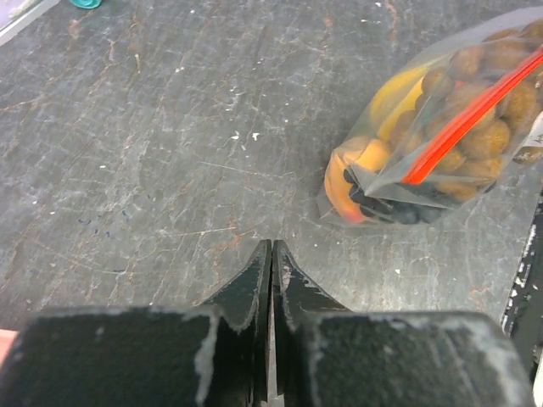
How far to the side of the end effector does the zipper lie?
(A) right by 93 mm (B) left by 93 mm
(A) right by 93 mm
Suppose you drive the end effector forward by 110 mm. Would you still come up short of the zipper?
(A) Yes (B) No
(B) No
